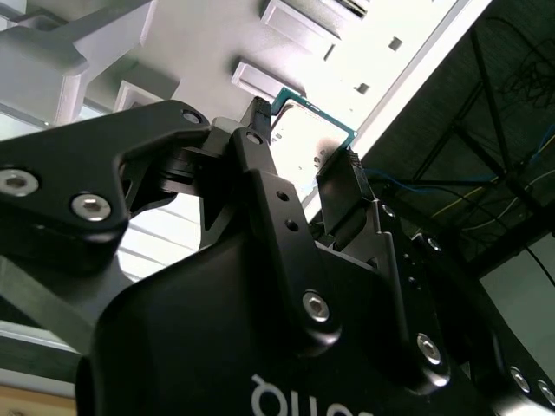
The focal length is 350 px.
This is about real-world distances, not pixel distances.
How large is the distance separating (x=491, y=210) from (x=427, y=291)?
5.187 feet

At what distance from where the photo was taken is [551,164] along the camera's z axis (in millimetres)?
1307

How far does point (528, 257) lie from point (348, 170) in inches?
48.15

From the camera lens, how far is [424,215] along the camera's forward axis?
1411 millimetres

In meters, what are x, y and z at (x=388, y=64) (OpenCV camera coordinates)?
(0.090, -0.113, 0.271)

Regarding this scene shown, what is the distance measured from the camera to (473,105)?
1133 millimetres

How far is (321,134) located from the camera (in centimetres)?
15.7

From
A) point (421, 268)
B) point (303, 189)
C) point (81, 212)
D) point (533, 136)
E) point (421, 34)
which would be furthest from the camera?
point (533, 136)

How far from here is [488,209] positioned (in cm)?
141.8

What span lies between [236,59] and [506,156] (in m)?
0.96

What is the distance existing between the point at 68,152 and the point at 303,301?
0.196 ft

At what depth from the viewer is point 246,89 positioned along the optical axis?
26.2cm

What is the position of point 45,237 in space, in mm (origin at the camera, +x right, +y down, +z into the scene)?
(-41, 6, 61)

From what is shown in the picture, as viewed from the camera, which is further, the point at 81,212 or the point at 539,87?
the point at 539,87

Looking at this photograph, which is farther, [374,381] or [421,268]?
[421,268]

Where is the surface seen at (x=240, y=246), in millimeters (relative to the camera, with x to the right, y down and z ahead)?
(-8, 10, 83)

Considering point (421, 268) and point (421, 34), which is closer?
point (421, 268)

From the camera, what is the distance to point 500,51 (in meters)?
1.05

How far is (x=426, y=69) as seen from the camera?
0.892 feet

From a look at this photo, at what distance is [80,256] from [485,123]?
1371mm

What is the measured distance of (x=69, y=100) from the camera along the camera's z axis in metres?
0.14

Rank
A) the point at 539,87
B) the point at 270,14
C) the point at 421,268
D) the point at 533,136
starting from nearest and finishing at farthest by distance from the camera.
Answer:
the point at 421,268, the point at 270,14, the point at 539,87, the point at 533,136
